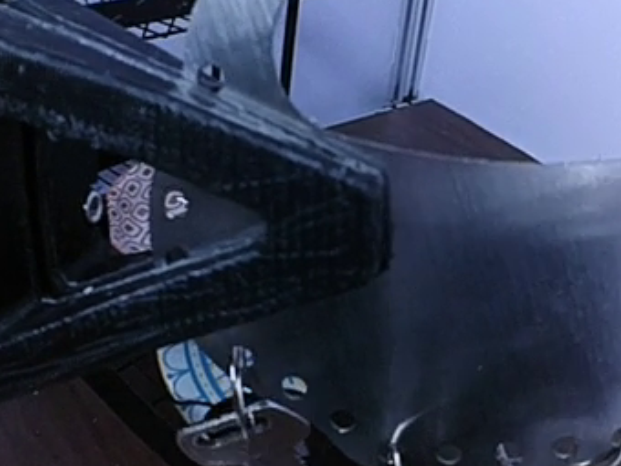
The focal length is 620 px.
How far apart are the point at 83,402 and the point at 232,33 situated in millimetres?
382

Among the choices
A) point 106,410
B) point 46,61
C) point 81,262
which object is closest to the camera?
point 46,61

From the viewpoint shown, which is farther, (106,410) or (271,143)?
(106,410)

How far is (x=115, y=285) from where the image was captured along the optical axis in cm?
9.1

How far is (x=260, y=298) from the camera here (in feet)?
0.281

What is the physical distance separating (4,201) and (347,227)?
0.177 ft

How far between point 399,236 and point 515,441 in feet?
0.129

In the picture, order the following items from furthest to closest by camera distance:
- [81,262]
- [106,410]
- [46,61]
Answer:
1. [106,410]
2. [81,262]
3. [46,61]

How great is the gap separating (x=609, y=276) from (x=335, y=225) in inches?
1.57

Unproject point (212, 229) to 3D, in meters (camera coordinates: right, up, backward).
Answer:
(-0.015, 0.001, -0.093)

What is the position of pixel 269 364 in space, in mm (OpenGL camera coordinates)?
(-7, -22, -101)

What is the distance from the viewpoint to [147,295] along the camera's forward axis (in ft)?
0.285

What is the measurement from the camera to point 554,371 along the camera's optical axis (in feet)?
0.288

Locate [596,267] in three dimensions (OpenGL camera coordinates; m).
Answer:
(0.040, -0.005, -0.082)

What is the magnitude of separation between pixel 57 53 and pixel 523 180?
65 millimetres

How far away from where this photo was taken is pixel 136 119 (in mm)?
78

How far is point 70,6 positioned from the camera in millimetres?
102

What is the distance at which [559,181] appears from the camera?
8.0cm

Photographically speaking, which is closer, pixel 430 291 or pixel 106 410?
pixel 430 291

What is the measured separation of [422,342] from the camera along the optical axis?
0.303ft

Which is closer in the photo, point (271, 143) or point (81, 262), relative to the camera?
point (271, 143)

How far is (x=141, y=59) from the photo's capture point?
0.286 ft

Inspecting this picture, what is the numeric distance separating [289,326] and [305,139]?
31 millimetres
